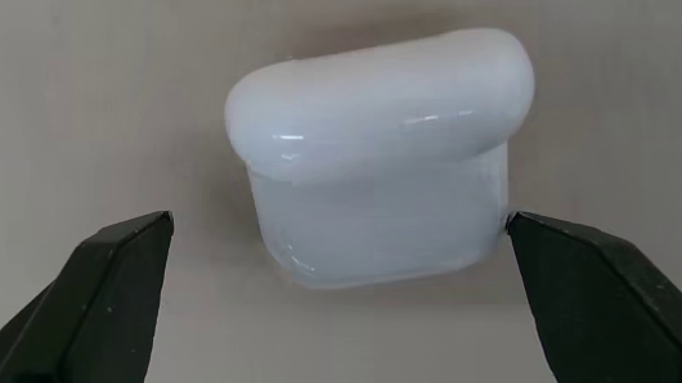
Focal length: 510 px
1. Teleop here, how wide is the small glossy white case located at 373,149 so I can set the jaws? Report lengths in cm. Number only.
4.2
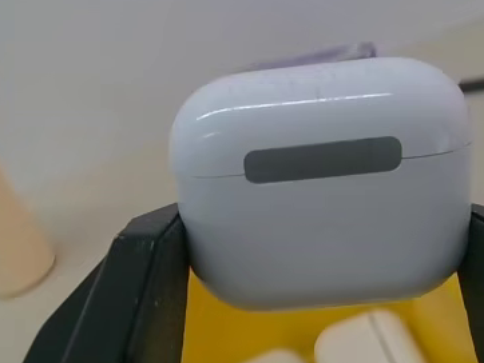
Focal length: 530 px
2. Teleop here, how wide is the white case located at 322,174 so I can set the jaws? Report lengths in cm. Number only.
4.7
